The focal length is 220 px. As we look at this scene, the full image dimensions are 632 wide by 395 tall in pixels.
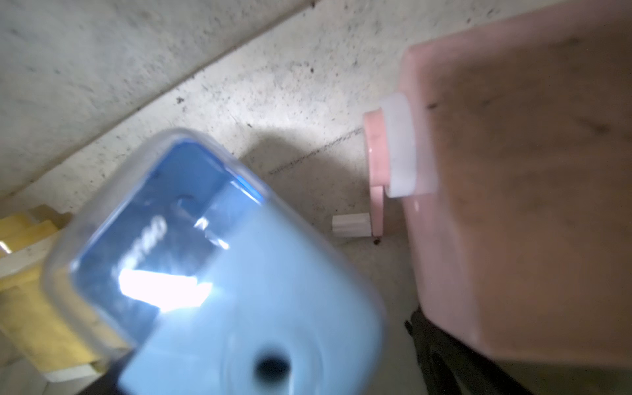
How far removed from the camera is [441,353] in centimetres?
7.7

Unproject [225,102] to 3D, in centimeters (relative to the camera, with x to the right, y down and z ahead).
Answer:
(-3.8, -3.9, 10.1)

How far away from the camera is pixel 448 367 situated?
7.5 centimetres

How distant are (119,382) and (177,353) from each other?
0.055 ft

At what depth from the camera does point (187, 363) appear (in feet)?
0.191

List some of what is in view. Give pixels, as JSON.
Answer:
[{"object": "light blue sharpener", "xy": [222, 290]}]

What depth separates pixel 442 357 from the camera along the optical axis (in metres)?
0.076

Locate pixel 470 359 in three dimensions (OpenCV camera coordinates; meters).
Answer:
(0.048, 0.045, 0.065)

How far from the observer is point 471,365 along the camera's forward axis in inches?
2.51

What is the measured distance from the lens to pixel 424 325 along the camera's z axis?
0.087 m

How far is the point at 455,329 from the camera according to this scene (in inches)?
2.60

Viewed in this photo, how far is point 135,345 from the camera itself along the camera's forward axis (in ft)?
0.200
